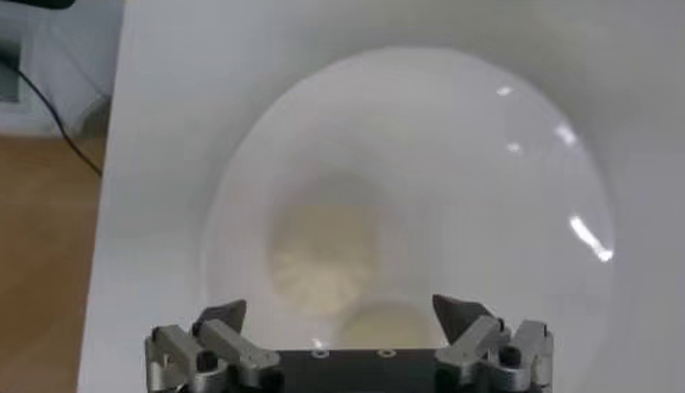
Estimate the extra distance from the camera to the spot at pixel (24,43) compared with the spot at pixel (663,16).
377 mm
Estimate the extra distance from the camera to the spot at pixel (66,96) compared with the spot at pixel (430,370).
639 mm
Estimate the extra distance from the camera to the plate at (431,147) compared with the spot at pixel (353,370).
197 mm
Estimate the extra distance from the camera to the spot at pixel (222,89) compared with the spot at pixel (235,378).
179 mm
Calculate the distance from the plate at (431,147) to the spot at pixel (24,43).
787 mm
